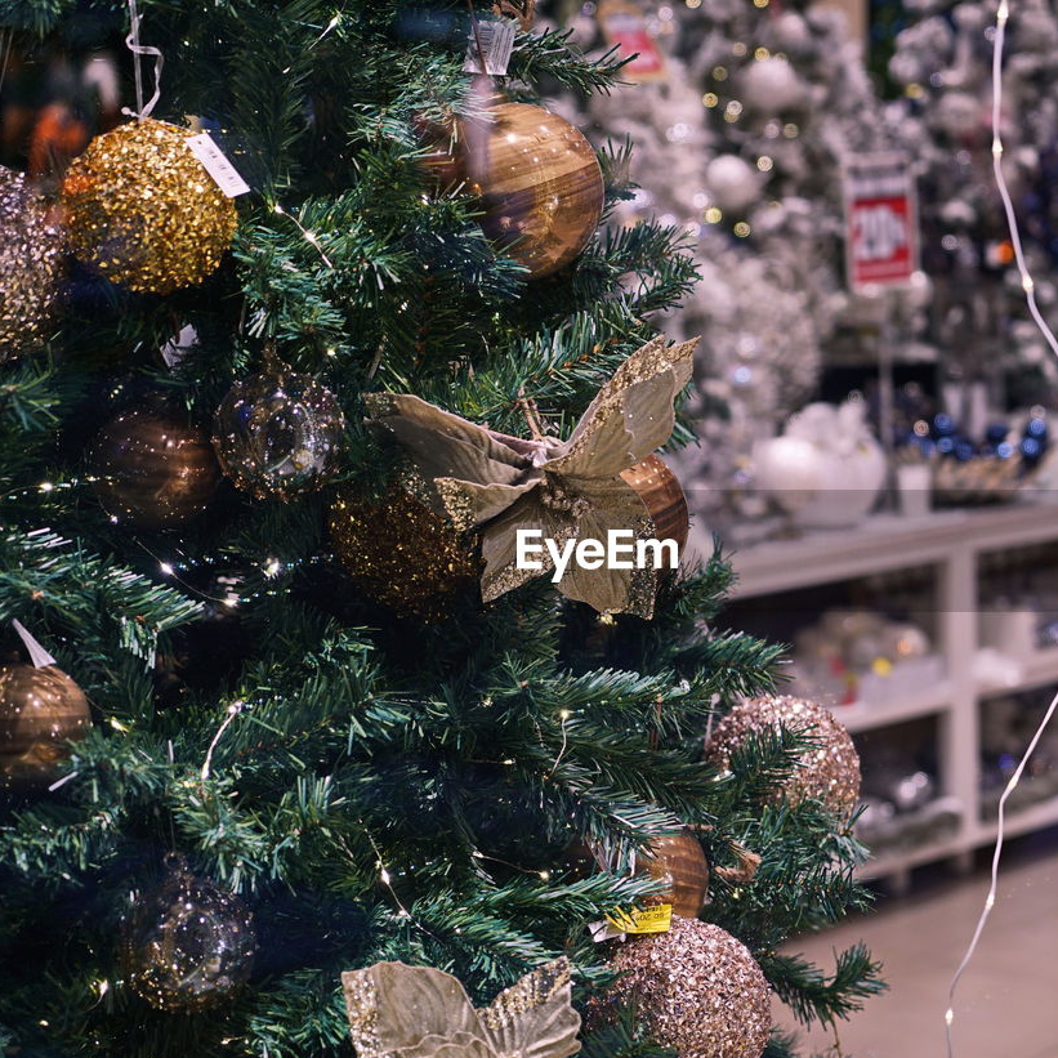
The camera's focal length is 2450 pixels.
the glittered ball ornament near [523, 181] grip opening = 0.1 m
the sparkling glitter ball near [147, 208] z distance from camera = 1.2 m
